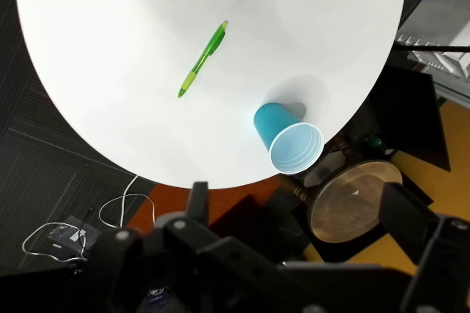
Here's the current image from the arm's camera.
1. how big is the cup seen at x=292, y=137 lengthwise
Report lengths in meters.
0.128 m
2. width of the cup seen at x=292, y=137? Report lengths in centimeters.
8.6 cm
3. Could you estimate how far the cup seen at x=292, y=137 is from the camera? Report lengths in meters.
0.562 m
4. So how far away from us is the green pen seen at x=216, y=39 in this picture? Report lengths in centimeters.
49.4 cm
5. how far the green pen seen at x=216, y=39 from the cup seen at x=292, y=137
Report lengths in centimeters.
20.8 cm
